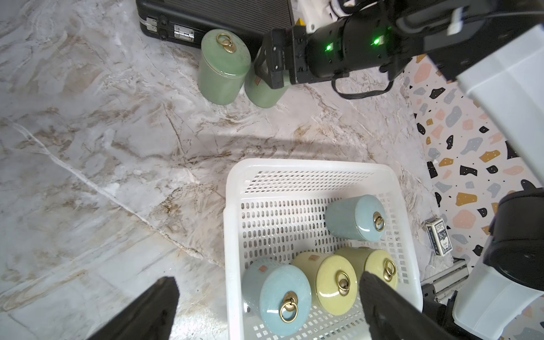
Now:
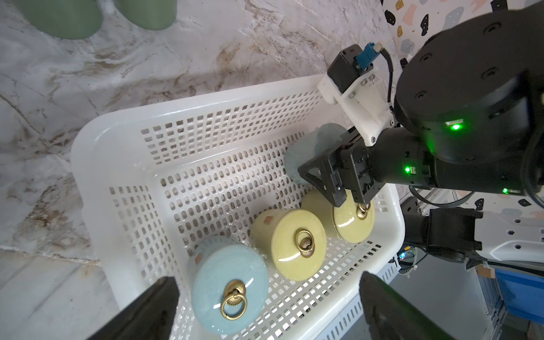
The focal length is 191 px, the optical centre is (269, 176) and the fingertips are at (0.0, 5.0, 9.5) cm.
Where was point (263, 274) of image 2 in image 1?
[309, 297]
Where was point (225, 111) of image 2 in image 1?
[305, 171]
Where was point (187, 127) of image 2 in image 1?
[280, 175]
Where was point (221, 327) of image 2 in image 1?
[278, 327]
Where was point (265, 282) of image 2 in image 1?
[310, 303]
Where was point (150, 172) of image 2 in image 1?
[240, 196]
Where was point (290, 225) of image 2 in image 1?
[333, 265]
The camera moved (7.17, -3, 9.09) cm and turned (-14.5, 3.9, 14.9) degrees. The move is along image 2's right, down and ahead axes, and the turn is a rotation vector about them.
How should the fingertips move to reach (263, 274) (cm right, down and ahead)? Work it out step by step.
Same point in image 1: (309, 297)
Lens distortion: small
Corrected for the turn = (309, 297) rotated by (14.5, -3.9, -14.9) degrees = (312, 226)
Shift in x = 312 - 263 = 49 px
Pixels from centre = 312 - 269 = 43 px
Depth = (focal length · move right - pixels from centre · move ahead) / shift = (191 · 7.17 - 43 · 9.09) / 49 = (1369.47 - 390.87) / 49 = 978.6 / 49 = 20.0 cm
Right of the camera ≈ -0.6 cm
Down from the camera ≈ 9.5 cm
Offset = (right, down, depth) - fingertips = (-0.6, 9.5, 20.0) - (0.0, 5.0, 9.5) = (-0.6, 4.5, 10.5) cm
Between the fingers? no
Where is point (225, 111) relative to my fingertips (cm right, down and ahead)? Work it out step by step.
Same point in image 1: (305, 171)
Lens distortion: small
Corrected for the turn = (305, 171) rotated by (14.5, -3.9, -14.9) degrees = (284, 114)
Shift in x = 284 - 225 = 59 px
Pixels from centre = 284 - 269 = 15 px
Depth = (focal length · move right - pixels from centre · move ahead) / shift = (191 · 7.17 - 15 · 9.09) / 59 = (1369.47 - 136.35) / 59 = 1233.12 / 59 = 20.9 cm
Right of the camera ≈ -4.7 cm
Down from the camera ≈ -6.7 cm
Offset = (right, down, depth) - fingertips = (-4.7, -6.7, 20.9) - (0.0, 5.0, 9.5) = (-4.7, -11.7, 11.4) cm
Between the fingers? no
